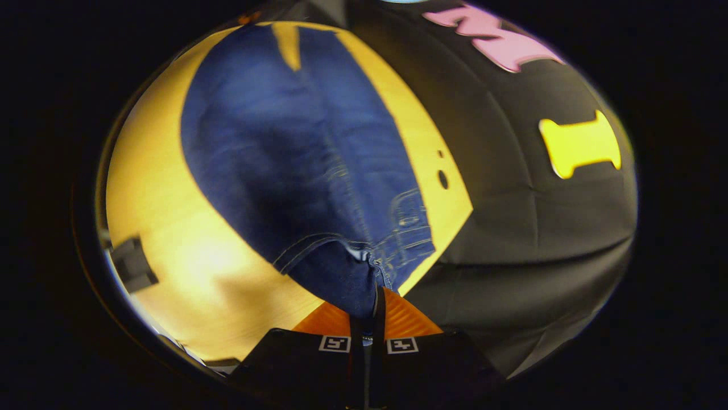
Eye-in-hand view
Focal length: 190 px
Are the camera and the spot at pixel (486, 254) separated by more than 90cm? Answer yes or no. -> No.
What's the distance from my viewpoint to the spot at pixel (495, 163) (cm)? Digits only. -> 39.9
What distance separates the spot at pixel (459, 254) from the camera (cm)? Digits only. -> 62.1
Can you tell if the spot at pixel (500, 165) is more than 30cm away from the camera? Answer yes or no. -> Yes.
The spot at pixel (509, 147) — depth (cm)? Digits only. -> 33.9
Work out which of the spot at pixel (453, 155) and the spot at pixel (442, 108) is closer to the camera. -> spot at pixel (442, 108)
